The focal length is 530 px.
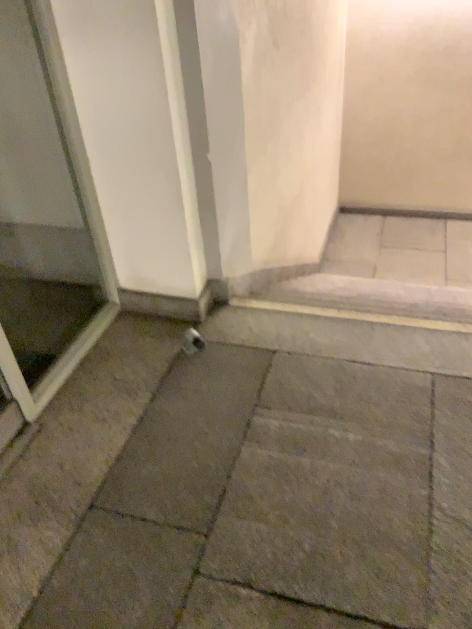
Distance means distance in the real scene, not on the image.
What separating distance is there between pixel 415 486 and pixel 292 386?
0.54 m

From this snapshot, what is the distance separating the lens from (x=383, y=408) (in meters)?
1.74

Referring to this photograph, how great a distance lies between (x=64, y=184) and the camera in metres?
2.16

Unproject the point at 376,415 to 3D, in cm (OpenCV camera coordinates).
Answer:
(46, 35, 171)

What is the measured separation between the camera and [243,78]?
90.6 inches

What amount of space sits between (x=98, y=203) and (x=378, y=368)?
3.95 ft

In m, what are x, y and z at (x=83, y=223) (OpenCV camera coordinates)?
(-0.61, -0.34, 2.12)

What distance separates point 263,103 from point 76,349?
166 centimetres

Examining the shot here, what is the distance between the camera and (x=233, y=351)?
2041 mm

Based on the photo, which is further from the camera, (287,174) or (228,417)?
(287,174)

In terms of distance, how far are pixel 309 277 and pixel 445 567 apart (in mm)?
2418

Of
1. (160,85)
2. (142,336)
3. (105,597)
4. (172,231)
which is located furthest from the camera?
(142,336)

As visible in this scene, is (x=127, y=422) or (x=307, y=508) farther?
(x=127, y=422)

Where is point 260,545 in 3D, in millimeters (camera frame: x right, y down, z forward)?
(67, 622, 1379)

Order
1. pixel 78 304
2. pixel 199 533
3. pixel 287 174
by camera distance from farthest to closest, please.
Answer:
pixel 287 174 > pixel 78 304 > pixel 199 533

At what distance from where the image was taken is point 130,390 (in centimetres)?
190

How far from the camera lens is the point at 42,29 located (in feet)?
5.35

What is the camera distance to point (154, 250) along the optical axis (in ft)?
6.69

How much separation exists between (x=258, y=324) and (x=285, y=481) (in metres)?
0.76

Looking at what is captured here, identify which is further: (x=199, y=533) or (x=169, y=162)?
(x=169, y=162)

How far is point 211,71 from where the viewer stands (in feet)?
6.13

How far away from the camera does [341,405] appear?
69.5 inches

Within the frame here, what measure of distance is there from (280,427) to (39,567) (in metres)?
0.79
